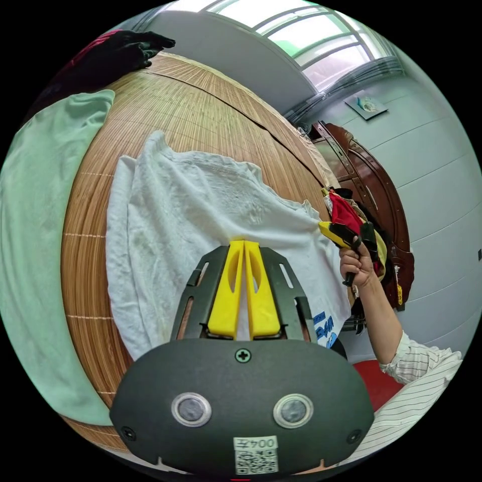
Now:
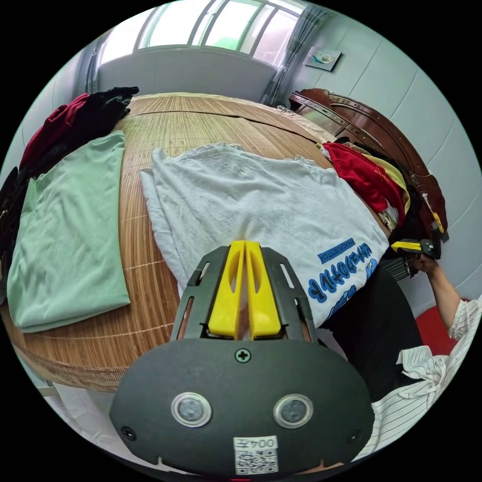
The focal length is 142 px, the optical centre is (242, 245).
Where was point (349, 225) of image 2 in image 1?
[325, 297]
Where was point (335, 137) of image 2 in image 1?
[339, 183]
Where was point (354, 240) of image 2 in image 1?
[325, 314]
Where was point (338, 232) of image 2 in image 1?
[315, 304]
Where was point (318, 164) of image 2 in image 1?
[318, 215]
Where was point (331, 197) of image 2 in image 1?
[321, 263]
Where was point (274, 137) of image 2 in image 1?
[290, 169]
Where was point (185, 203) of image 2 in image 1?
[165, 256]
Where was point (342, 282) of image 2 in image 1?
hidden
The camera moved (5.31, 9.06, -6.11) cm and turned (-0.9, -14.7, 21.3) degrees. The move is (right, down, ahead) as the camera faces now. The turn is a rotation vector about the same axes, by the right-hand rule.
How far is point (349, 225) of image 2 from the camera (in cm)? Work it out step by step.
In image 1: (325, 297)
Lens distortion: too large to triangulate
Depth by eye ≈ 33.6 cm
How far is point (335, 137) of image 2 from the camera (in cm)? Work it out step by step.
In image 1: (339, 183)
Lens distortion: too large to triangulate
Depth by eye ≈ 112.5 cm
